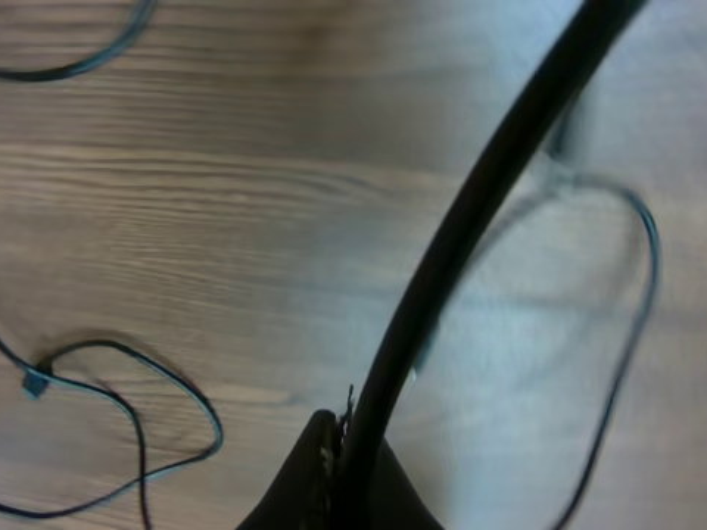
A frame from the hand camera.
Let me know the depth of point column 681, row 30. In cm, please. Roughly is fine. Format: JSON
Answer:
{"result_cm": 20}
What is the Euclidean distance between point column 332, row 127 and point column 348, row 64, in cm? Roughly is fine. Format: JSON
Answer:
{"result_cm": 3}
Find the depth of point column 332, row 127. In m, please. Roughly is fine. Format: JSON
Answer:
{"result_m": 0.23}
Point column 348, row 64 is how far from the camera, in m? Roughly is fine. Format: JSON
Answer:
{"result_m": 0.22}
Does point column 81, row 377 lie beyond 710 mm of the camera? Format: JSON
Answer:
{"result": false}
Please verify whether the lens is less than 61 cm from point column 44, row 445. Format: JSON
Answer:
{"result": true}
